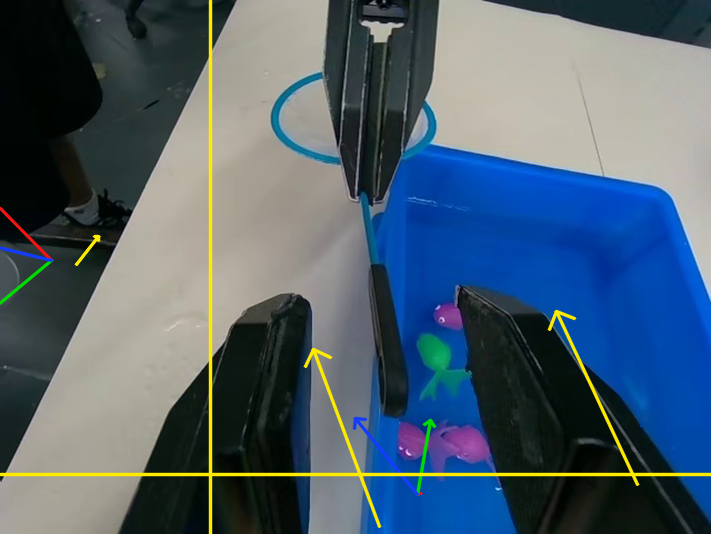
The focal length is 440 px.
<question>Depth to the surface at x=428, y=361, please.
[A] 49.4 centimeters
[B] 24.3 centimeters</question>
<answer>[B]</answer>
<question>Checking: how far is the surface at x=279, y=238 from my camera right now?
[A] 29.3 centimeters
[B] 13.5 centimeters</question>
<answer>[A]</answer>
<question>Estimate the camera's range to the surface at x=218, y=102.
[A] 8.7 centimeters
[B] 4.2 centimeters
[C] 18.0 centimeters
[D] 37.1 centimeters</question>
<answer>[D]</answer>
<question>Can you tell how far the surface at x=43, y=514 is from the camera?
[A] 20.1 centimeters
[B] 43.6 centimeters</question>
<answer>[A]</answer>
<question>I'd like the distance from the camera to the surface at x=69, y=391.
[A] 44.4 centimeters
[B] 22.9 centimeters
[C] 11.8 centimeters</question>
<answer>[B]</answer>
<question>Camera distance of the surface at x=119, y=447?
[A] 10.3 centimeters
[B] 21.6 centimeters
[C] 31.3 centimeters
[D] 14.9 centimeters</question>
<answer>[B]</answer>
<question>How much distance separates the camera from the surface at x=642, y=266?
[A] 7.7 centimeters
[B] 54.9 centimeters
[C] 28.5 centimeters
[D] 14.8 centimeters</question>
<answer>[C]</answer>
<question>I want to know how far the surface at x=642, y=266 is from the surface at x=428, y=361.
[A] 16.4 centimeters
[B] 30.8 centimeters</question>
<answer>[A]</answer>
